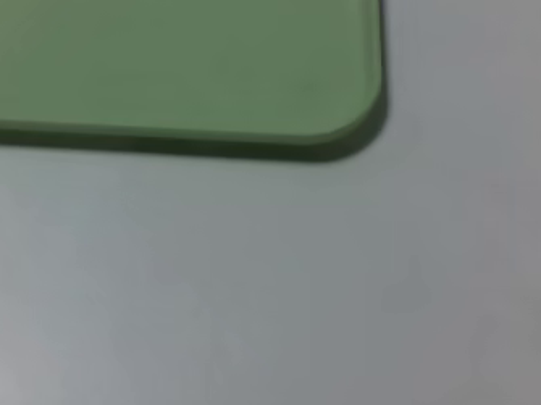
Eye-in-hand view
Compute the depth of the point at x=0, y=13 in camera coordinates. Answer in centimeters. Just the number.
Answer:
41.9
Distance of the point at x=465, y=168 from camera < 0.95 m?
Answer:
Yes
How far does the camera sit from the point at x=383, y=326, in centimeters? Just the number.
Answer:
37.0
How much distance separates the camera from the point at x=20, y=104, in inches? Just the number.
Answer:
15.7
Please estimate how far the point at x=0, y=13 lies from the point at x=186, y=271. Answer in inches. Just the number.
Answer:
5.8
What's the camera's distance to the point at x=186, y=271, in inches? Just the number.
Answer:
14.7
